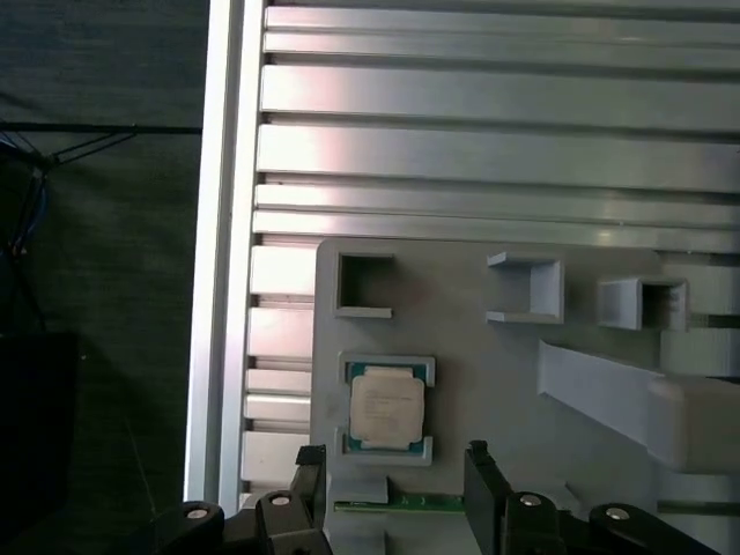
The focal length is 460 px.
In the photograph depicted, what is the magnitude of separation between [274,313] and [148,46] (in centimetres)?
122.0

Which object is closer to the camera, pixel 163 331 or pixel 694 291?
pixel 694 291

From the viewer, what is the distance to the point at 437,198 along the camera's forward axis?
29.7cm

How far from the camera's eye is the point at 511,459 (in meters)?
0.28

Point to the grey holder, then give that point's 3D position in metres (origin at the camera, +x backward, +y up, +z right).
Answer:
(486, 383), at (-0.285, -0.063, 0.074)

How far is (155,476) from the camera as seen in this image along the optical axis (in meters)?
1.14

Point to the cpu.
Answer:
[387,412]

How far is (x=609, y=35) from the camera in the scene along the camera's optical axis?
0.30 m

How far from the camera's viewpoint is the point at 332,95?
0.982ft

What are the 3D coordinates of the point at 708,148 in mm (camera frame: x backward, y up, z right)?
(-294, 87, 221)

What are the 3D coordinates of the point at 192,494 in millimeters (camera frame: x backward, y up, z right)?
(-293, -136, -113)

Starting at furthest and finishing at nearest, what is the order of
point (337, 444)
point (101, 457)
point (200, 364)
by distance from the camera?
point (101, 457) → point (200, 364) → point (337, 444)

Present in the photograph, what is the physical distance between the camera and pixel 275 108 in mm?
300

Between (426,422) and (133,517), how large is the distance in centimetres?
117.5

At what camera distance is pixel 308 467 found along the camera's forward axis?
0.440 ft

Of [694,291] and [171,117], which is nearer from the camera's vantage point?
[694,291]

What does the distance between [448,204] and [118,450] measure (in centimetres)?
118.5

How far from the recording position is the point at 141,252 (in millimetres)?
1169

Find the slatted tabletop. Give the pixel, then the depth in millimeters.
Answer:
(463, 152), 297 millimeters

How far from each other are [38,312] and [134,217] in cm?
34.0
